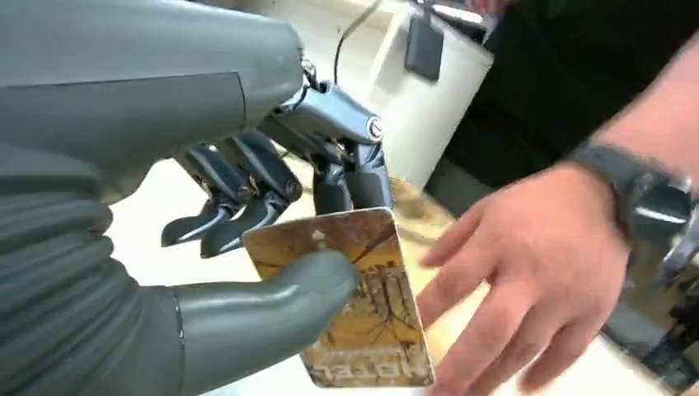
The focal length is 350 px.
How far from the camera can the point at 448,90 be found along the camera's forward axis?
0.569 m

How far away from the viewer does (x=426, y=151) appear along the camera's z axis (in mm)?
615

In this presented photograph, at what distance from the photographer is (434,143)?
0.615 meters

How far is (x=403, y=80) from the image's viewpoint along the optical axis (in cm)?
51.0

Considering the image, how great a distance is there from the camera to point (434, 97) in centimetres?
56.1

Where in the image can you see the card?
(363, 305)

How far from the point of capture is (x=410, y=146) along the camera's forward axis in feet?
1.920

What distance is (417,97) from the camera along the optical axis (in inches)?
21.30

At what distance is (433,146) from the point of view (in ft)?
2.033
